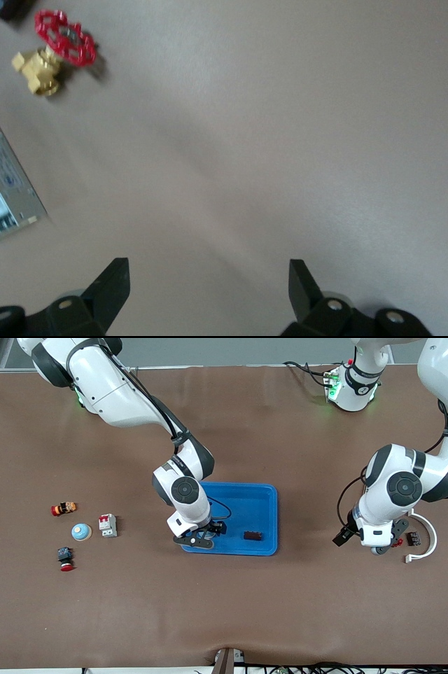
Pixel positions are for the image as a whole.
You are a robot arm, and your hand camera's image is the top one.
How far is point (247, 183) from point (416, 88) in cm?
18.5

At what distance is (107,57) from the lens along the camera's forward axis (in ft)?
0.87

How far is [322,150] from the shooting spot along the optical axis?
269mm

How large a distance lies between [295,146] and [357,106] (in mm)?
70

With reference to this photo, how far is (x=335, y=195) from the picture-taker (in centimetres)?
27.5

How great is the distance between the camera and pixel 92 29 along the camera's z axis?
262 mm

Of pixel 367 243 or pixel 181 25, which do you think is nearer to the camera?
pixel 181 25

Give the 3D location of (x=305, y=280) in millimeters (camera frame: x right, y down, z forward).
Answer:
(37, 51, 125)

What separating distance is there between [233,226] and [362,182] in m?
0.14

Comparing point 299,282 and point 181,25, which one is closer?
point 299,282

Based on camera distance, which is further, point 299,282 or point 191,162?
point 191,162

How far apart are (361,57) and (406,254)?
0.20 meters

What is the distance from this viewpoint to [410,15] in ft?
0.81

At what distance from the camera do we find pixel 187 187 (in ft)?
0.92

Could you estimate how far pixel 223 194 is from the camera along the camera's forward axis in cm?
28.0

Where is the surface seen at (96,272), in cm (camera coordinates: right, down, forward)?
(-14.4, 11.4, 30.1)

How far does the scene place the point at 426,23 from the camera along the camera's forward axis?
247mm

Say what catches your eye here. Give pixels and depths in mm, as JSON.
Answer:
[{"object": "red-handled brass valve", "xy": [59, 45], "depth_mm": 223}]
